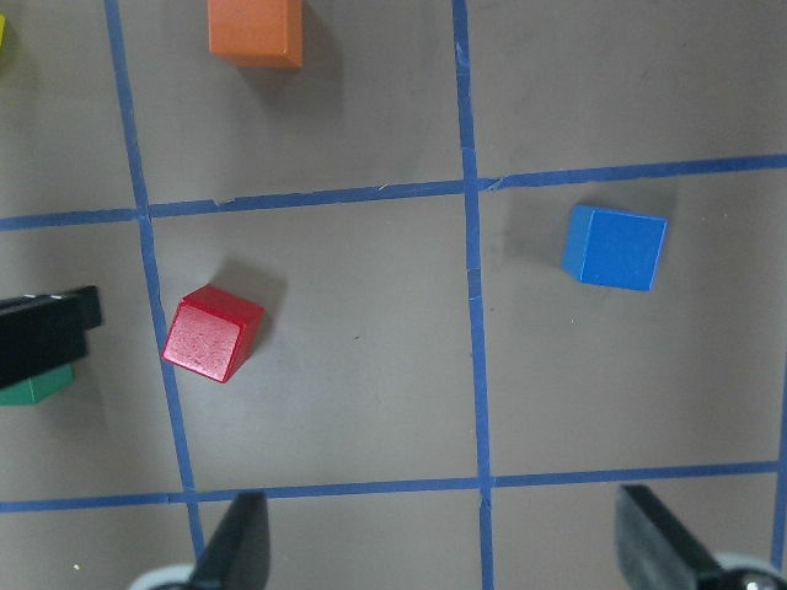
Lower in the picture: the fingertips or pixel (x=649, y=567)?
Pixel (x=649, y=567) is lower in the picture.
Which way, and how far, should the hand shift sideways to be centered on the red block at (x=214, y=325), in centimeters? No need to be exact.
14 cm left to line up with the red block at (x=214, y=325).
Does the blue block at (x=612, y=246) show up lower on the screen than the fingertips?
No.
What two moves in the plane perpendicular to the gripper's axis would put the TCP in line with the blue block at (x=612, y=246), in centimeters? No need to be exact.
The alignment correction needed for the blue block at (x=612, y=246) in the gripper's frame is 13 cm right and 7 cm up.
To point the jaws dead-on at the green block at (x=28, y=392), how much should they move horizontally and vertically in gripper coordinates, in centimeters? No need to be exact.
The alignment correction needed for the green block at (x=28, y=392) in the end effector's frame is 28 cm left and 4 cm down.
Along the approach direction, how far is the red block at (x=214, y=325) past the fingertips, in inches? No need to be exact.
Close to 9 in.
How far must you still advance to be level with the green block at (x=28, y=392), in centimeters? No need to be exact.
Still 25 cm.
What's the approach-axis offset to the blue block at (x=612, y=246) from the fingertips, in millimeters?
221 mm or so.
